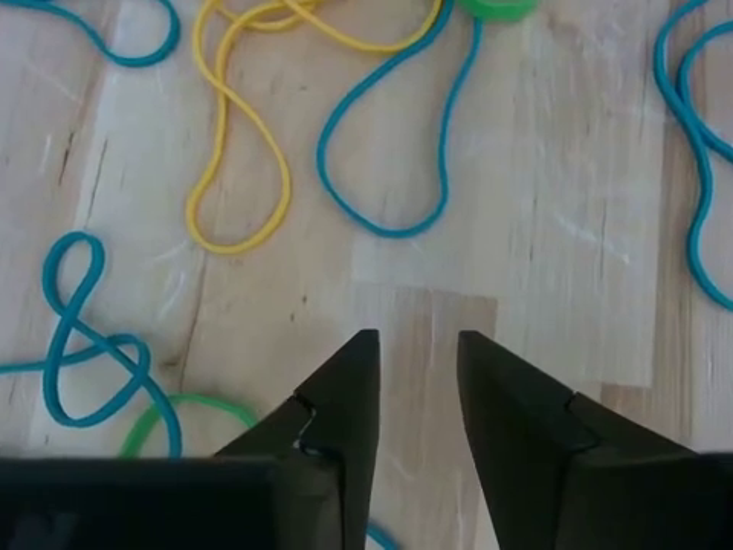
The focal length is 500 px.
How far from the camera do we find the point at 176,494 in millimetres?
35

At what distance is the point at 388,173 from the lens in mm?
149

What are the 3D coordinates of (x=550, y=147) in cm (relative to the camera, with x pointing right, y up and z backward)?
(5.4, 3.8, -14.5)

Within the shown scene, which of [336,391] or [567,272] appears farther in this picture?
[567,272]

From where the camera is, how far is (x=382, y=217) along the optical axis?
0.147m

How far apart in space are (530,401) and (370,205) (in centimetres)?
8.8

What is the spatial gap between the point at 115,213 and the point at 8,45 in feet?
0.243

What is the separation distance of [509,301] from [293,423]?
91 millimetres

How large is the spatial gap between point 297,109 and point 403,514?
0.123m

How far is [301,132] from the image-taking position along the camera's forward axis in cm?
15.4

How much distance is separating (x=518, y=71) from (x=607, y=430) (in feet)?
0.390

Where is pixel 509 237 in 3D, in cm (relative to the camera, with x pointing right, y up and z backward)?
(4.1, 1.1, -14.2)

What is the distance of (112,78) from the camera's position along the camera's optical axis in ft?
0.539

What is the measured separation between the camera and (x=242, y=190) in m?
0.154

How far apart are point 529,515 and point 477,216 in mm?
90

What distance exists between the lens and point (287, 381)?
0.471 feet

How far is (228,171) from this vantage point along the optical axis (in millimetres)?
155

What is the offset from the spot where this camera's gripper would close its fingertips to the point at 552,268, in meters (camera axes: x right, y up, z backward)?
(0.039, 0.020, -0.031)

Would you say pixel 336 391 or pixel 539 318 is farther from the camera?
pixel 539 318

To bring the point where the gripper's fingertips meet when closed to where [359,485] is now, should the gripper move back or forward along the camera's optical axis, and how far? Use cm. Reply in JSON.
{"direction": "back", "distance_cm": 3.7}

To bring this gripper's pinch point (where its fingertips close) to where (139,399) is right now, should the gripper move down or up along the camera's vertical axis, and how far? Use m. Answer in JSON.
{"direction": "down", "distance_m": 0.019}

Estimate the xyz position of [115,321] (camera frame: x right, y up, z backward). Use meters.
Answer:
(-0.076, -0.014, -0.152)

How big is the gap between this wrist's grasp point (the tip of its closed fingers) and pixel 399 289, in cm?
3.8

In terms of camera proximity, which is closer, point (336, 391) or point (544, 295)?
point (336, 391)

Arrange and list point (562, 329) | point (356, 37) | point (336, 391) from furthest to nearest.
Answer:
1. point (356, 37)
2. point (562, 329)
3. point (336, 391)

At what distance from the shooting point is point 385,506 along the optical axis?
13.6cm

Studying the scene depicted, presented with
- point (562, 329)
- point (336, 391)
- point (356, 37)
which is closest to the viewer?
point (336, 391)
